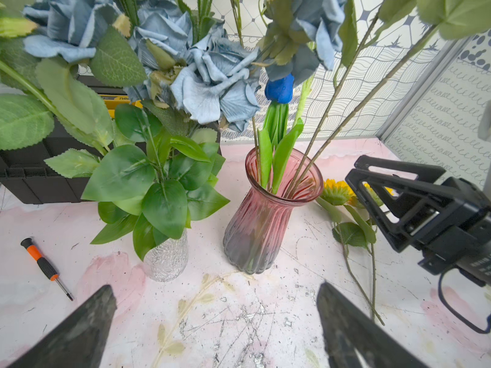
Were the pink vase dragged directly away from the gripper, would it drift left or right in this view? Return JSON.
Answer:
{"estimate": "right"}
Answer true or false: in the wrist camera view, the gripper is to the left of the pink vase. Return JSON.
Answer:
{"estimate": "true"}
